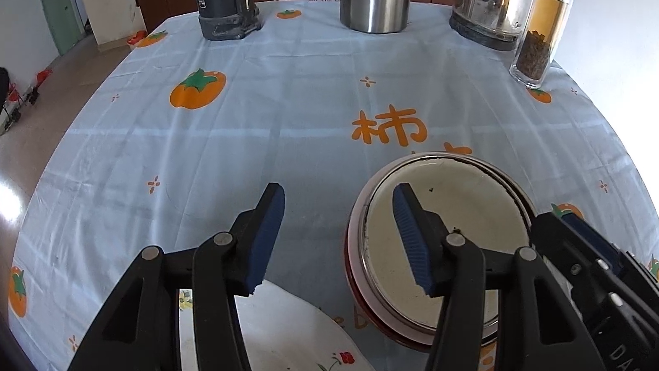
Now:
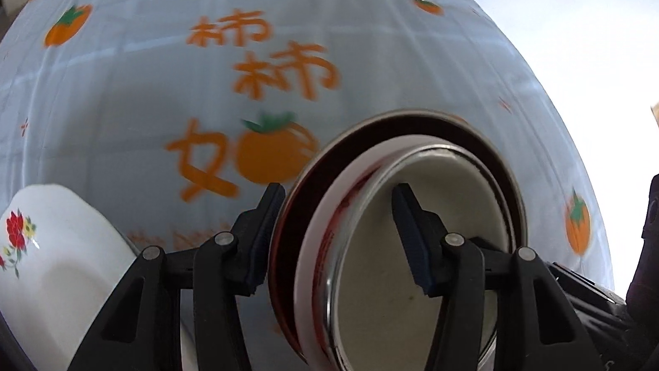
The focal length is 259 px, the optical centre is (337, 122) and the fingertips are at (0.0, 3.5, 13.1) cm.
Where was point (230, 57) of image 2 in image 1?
[397, 157]
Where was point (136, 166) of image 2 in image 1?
[310, 253]
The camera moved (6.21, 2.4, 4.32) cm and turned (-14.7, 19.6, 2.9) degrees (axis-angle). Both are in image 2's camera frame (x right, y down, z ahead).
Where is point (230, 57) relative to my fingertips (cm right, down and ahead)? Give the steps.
Same point in image 1: (397, 157)
Lens distortion: too large to triangulate
Depth ≈ 19.9 cm
Right of the camera ≈ -9.0 cm
Down from the camera ≈ -5.4 cm
Offset = (right, down, depth) - fingertips = (-9.0, -5.4, 19.9) - (0.0, 3.5, 13.1) = (-9.0, -8.9, 6.8) cm
Between the fingers? no
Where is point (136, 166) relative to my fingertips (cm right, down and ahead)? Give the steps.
Same point in image 1: (310, 253)
Lens distortion: too large to triangulate
Depth ≈ 13.4 cm
Right of the camera ≈ -13.5 cm
Down from the camera ≈ 3.0 cm
Offset = (right, down, depth) - fingertips = (-13.5, 3.0, 13.4) - (0.0, 3.5, 13.1) = (-13.5, -0.5, 0.3) cm
Between the fingers? no
